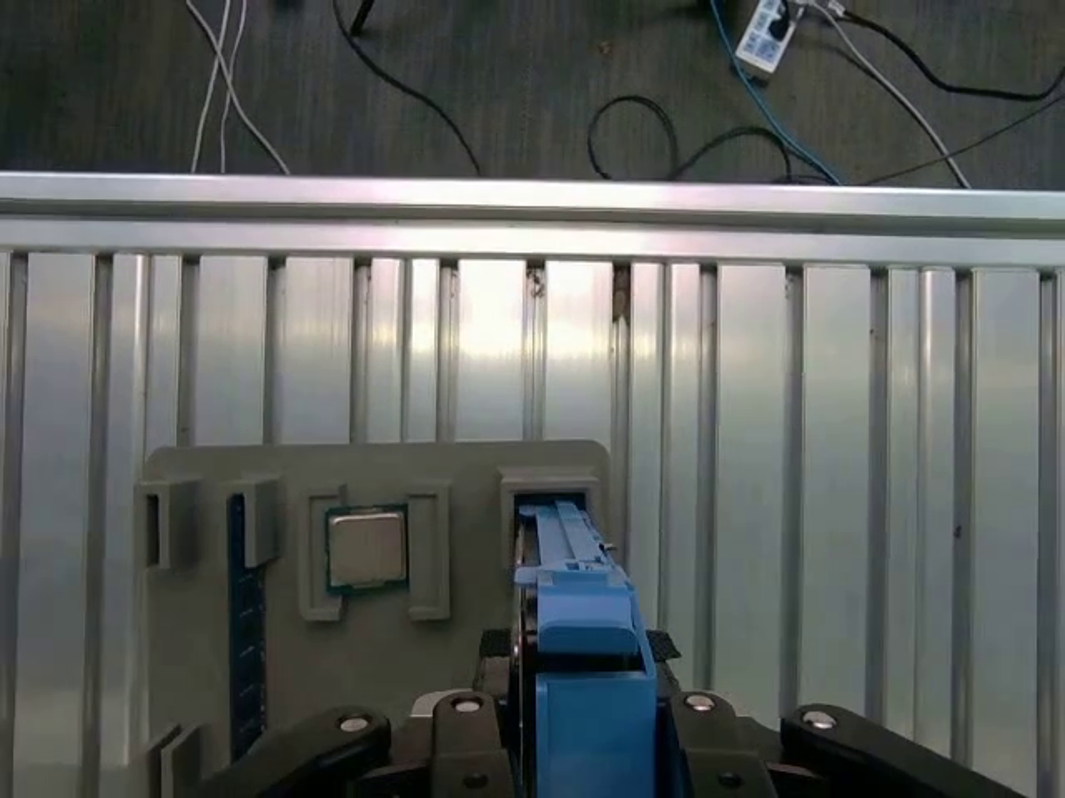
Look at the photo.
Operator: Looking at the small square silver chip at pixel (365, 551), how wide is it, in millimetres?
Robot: about 32 millimetres
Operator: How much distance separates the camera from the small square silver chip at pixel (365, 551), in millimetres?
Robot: about 283 millimetres
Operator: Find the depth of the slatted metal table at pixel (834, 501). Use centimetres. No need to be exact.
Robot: about 30 centimetres
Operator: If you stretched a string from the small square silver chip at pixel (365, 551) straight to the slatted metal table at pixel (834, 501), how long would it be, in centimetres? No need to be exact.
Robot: about 21 centimetres
